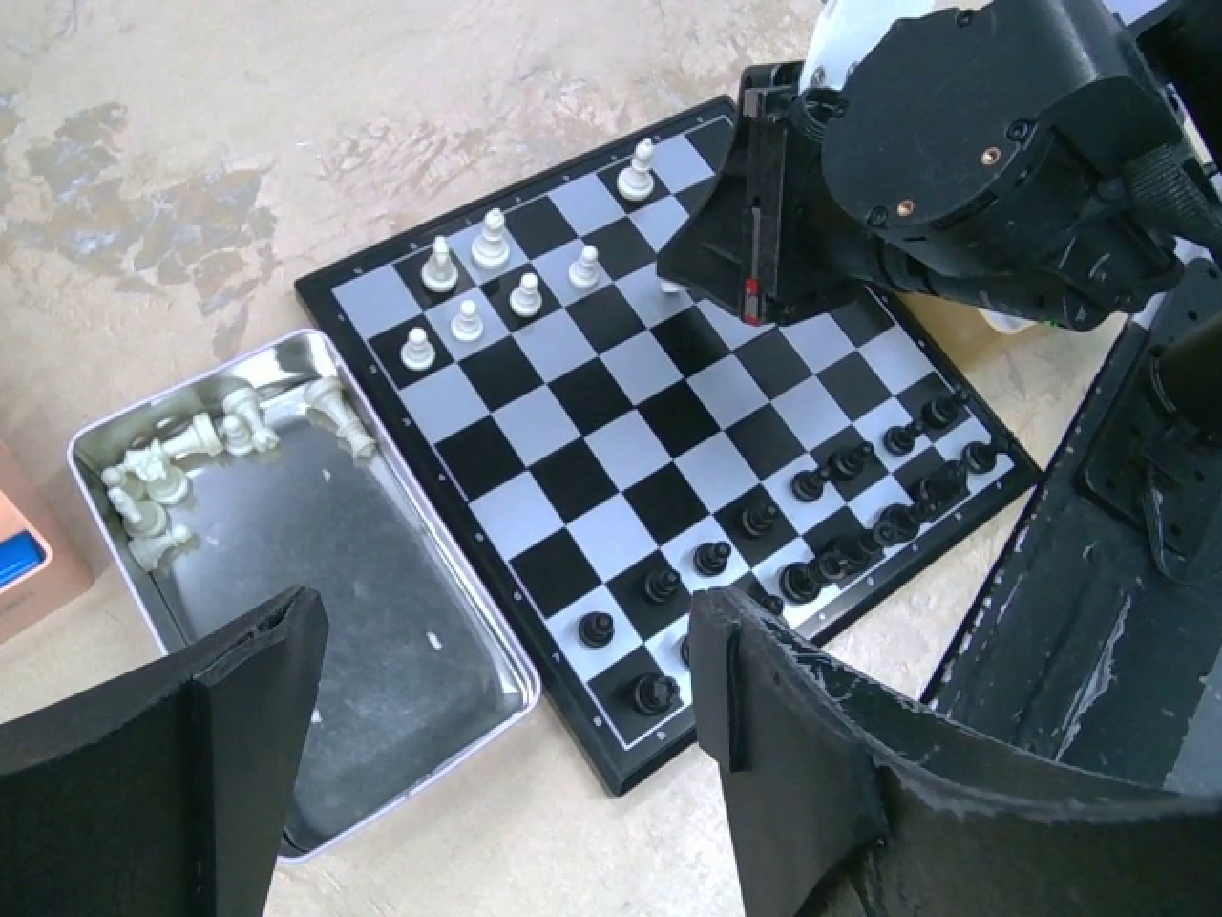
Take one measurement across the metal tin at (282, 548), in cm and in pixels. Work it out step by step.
Physical size ≈ 19.7 cm
Edges: (184, 382), (422, 786)
Size in pixels = √((422 − 184)² + (786 − 382)²) = 469 px
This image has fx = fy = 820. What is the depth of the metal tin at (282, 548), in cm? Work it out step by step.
Distance from the camera = focal length × physical size ÷ size in pixels = 820 × 19.7 ÷ 469 = 34.4 cm
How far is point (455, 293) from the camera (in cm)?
41.3
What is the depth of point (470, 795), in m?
0.346
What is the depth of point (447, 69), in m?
0.485
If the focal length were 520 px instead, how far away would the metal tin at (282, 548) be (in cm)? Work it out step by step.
Distance from the camera = focal length × physical size ÷ size in pixels = 520 × 19.7 ÷ 469 = 21.8 cm
